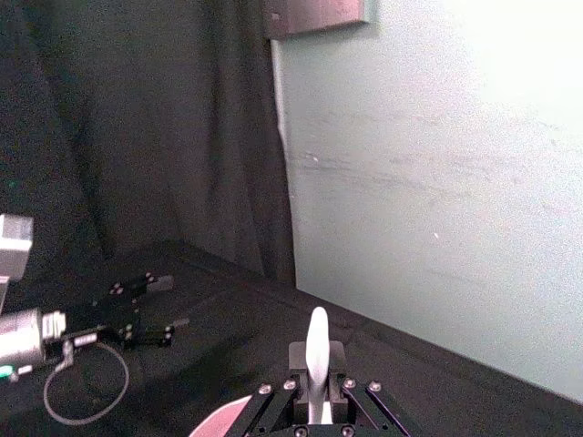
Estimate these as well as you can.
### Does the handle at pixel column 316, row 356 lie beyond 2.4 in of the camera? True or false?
True.

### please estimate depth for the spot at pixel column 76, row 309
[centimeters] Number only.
41.6

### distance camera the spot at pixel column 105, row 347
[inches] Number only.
21.0

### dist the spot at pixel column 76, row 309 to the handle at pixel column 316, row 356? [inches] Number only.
15.0

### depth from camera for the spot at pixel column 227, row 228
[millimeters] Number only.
991

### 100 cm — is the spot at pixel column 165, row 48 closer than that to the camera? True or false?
True.

